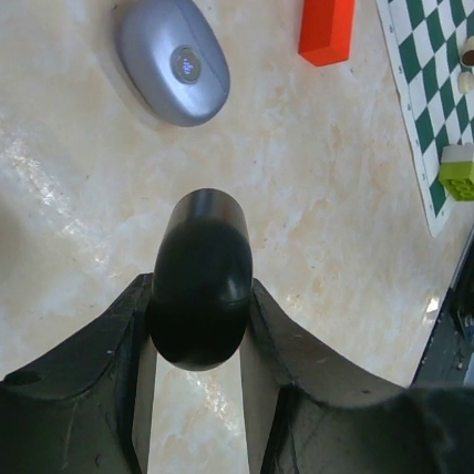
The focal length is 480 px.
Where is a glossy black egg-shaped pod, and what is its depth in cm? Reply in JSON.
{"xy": [201, 278], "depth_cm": 10.6}
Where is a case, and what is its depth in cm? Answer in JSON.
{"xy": [174, 57], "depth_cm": 21.1}
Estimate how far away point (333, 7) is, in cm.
30.7
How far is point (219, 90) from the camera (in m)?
0.23
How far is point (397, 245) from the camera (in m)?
0.44
